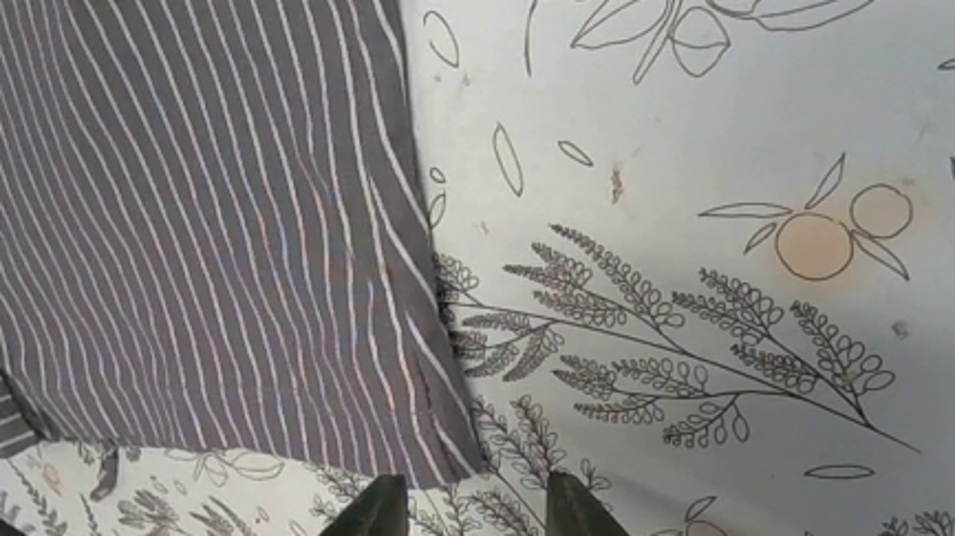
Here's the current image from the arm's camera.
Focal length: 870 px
[request] how far do I still have to push forward to be even with the striped cloth at 93,118
[centimeters] Reply in plain English.
[reply] Close to 10.6 centimetres.
[request] By how much, and which way, is the striped cloth at 93,118 off to the side of the gripper (centimeters)? Reply in plain English.
[reply] 9.6 centimetres left, more or less.
